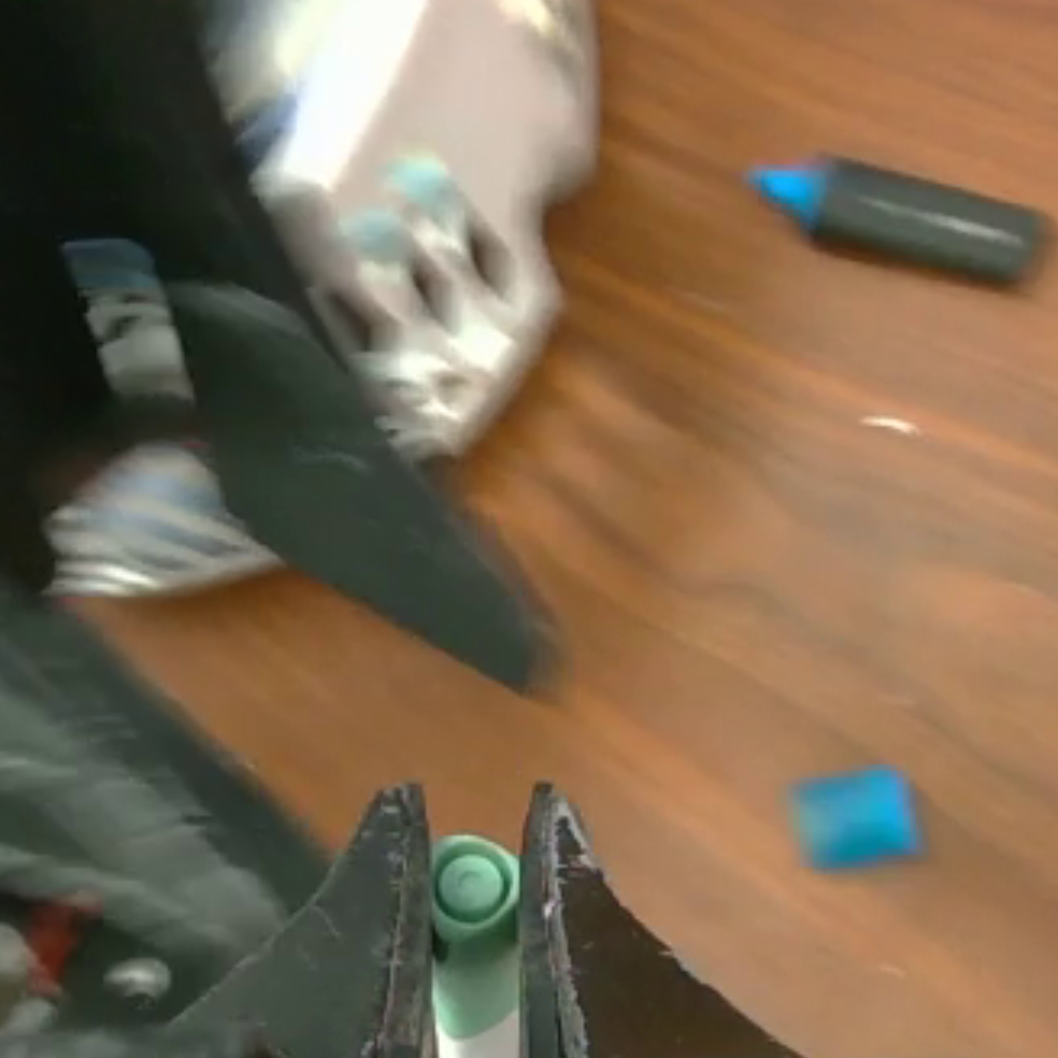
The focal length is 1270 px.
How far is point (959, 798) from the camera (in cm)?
36.4
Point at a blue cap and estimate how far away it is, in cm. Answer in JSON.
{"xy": [856, 817], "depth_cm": 36.3}
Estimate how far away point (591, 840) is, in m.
0.42
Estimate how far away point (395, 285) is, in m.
0.39
